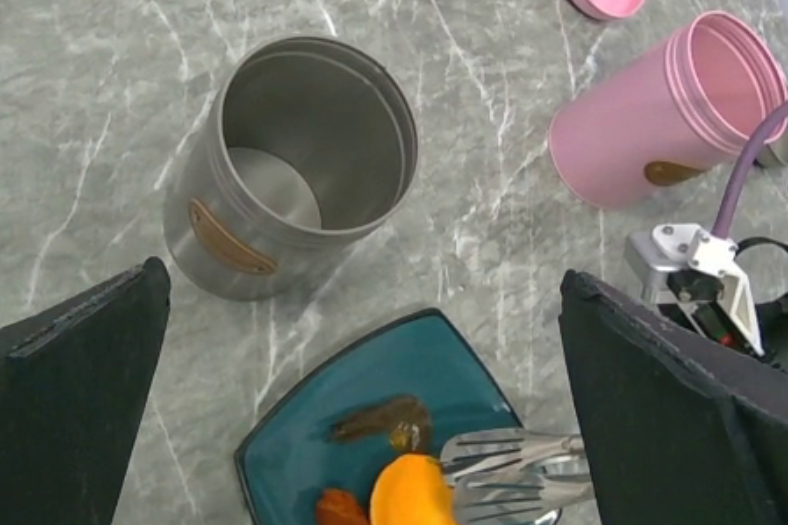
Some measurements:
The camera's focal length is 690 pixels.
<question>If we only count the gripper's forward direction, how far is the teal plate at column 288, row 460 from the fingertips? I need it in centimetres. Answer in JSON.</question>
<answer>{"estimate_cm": 5.8}</answer>
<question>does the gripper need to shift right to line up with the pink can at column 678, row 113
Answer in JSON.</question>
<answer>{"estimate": true}</answer>
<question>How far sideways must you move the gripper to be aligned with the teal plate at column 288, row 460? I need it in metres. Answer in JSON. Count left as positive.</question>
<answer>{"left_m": 0.055}</answer>
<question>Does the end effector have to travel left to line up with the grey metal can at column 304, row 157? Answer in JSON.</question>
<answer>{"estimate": true}</answer>
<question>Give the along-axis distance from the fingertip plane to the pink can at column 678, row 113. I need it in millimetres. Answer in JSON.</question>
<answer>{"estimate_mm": 280}</answer>
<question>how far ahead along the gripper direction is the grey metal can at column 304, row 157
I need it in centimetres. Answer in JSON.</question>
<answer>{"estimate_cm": 22.7}</answer>
